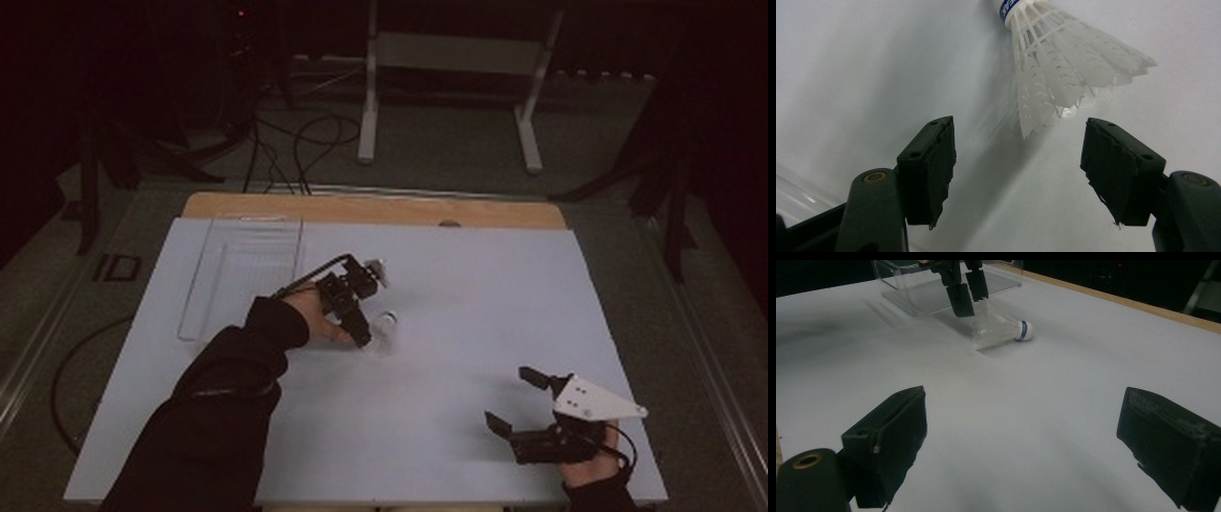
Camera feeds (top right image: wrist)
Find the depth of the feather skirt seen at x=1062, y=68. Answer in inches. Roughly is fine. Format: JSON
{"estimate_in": 4}
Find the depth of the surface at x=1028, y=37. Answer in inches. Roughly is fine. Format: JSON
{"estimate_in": 4}
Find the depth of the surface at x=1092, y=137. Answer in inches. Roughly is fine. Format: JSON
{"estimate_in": 4}
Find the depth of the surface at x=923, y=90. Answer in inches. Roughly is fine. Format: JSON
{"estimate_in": 5}
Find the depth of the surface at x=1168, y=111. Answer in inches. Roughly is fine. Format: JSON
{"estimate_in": 5}
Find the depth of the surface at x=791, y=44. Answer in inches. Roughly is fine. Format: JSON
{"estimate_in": 5}
